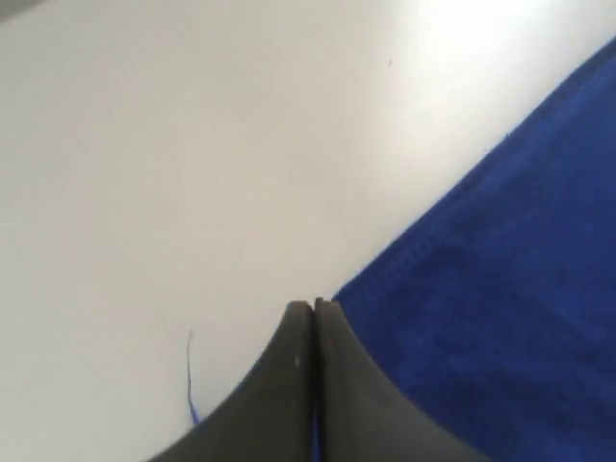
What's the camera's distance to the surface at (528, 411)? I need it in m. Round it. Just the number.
0.16
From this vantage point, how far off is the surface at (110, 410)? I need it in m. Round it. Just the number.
0.17
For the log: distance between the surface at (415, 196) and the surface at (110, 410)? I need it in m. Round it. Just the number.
0.14
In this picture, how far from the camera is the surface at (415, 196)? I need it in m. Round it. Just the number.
0.20
